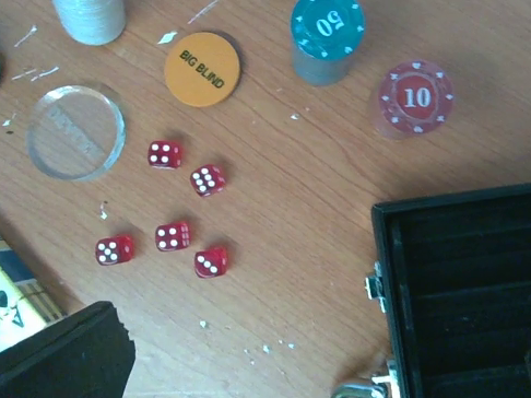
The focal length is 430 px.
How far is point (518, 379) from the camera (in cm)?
23.5
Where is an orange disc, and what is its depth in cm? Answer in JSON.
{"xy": [202, 68], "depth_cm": 27.1}
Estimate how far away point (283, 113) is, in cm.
27.4
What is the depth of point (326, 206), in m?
0.267
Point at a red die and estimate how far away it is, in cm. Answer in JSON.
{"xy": [115, 249], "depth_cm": 25.2}
